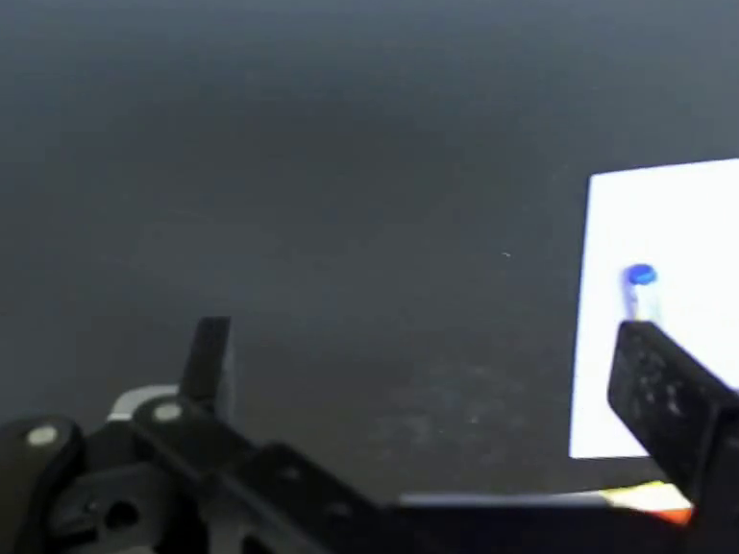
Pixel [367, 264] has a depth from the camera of 524 mm.
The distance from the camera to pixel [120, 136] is 476 mm.
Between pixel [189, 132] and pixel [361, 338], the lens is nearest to pixel [189, 132].
